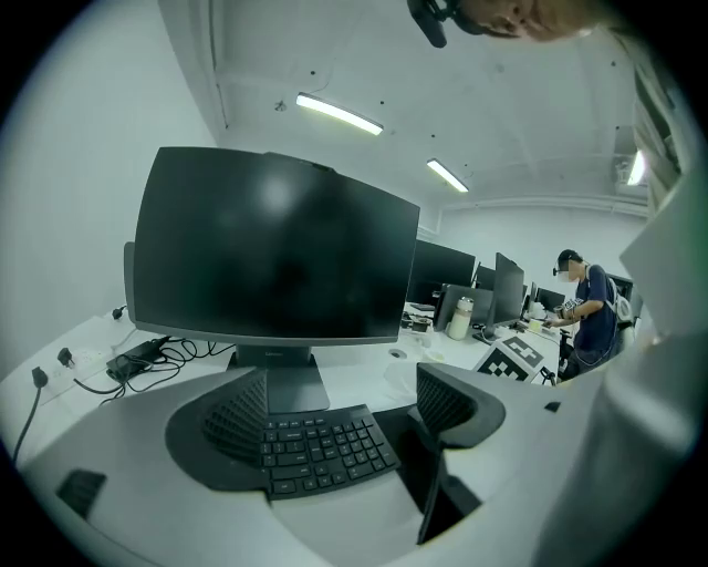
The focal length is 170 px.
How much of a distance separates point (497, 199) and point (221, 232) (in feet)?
14.68

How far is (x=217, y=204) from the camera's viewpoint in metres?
0.20

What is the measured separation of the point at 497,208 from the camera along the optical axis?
2.88 m

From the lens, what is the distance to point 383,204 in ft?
1.03

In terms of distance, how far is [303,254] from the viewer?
269 mm

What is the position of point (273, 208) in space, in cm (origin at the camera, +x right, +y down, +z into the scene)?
(-12.5, -11.9, 23.8)

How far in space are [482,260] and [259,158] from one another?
4.31 metres

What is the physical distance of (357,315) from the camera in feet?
1.07

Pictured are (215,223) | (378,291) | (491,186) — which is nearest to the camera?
(215,223)

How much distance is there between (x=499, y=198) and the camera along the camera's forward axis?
264.8cm

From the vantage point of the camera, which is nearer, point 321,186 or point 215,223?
point 215,223

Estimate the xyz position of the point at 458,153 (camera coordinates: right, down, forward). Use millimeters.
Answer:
(2018, -2481, 2369)

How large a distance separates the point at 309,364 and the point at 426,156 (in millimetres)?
3958

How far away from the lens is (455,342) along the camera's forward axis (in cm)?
69.5

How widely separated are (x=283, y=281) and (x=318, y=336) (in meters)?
0.12

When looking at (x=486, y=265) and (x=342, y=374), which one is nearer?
(x=342, y=374)

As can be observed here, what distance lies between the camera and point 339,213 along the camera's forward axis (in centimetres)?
28.1

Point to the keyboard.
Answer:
(314, 441)
